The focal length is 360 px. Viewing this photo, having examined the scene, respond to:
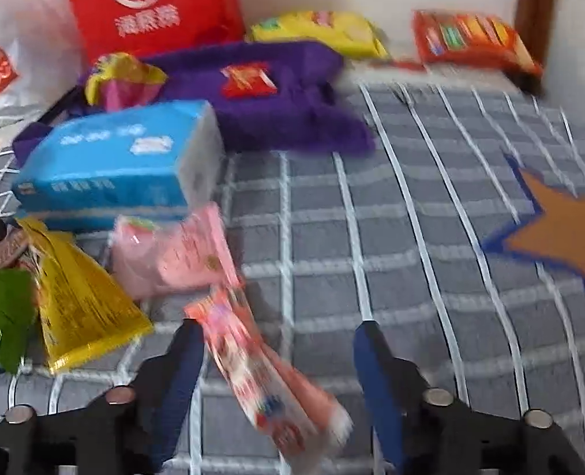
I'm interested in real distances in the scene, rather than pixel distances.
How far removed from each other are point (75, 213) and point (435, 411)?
0.261m

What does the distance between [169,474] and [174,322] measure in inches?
3.34

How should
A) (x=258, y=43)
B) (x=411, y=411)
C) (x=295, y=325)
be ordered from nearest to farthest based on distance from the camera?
(x=411, y=411)
(x=295, y=325)
(x=258, y=43)

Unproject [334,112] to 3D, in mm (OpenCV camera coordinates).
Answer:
(34, -99, 270)

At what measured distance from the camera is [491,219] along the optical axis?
220 mm

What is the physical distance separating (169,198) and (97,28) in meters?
0.382

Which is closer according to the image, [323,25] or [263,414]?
[263,414]

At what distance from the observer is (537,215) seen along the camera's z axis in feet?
0.716

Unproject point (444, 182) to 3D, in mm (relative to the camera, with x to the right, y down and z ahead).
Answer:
(115, -41, 249)

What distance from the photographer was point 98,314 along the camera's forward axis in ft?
0.557

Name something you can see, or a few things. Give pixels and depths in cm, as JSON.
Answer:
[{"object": "pink bag", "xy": [173, 254], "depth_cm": 20.7}, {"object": "grey checked bedspread", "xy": [417, 214], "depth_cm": 22.8}, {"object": "yellow bag", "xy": [81, 295], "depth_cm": 16.4}, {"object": "long pink snack packet", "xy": [266, 381], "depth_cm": 14.0}]

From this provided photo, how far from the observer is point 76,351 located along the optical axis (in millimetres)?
167

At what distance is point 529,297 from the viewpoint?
0.174 meters

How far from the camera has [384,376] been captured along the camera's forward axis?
8.6cm

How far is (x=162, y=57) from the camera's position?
418mm

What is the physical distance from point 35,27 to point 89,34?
0.094m

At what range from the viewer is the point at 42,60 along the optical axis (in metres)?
0.386
